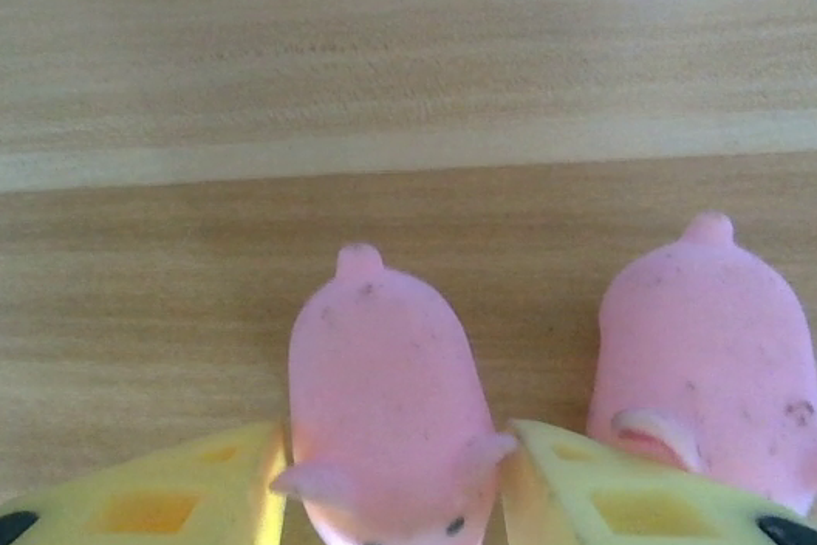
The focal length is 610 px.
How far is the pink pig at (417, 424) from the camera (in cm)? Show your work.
True size ≈ 3.1 cm
Opposite edges: (291, 408), (515, 438)
Size in pixels = √((515 − 291)² + (438 − 408)²) = 226 px
Distance from the camera = focal length × true size ÷ size in pixels = 610 × 3.1 ÷ 226 = 8.4 cm
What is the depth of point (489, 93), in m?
0.133
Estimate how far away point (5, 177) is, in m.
0.134
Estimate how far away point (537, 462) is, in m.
0.075
